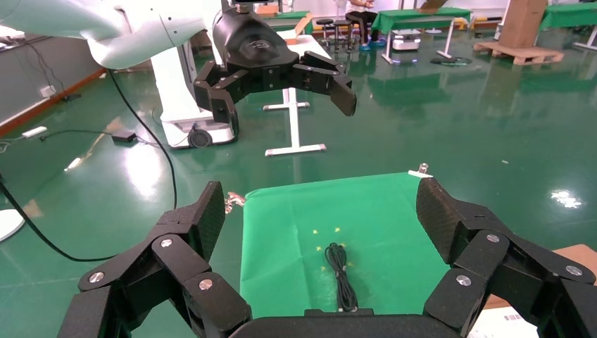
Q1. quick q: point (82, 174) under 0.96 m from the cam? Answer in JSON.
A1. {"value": false}

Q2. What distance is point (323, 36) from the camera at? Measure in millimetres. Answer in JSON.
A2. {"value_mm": 3520}

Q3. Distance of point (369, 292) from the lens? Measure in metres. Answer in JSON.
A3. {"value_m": 0.655}

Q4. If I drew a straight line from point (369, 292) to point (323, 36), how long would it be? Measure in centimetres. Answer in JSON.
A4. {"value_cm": 339.8}

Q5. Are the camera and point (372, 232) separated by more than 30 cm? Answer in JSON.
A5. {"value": true}

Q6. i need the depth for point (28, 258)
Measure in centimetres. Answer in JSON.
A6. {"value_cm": 87.8}

